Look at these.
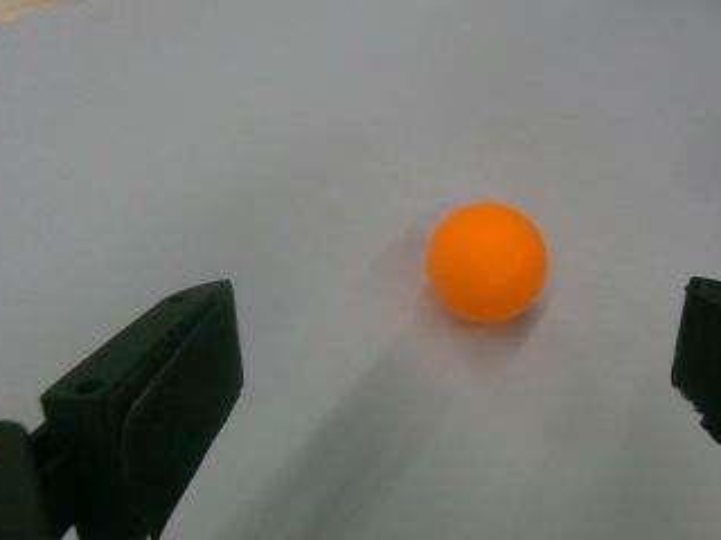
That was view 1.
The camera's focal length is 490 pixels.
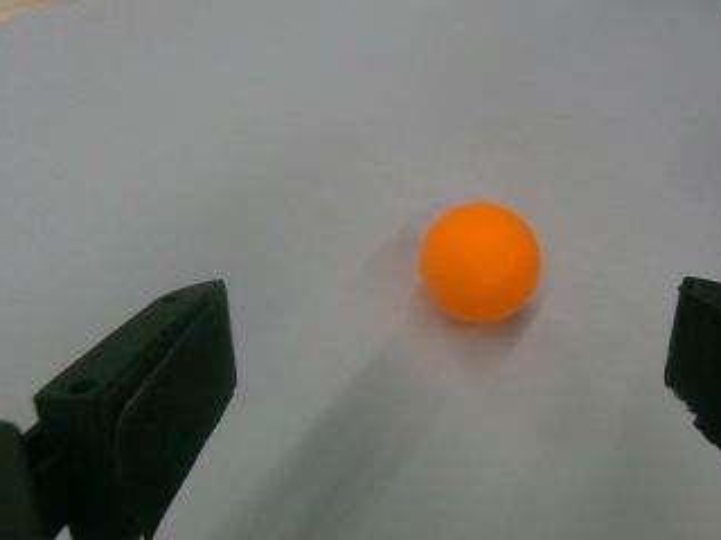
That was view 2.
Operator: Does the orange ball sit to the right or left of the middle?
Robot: right
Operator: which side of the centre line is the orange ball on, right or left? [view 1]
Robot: right
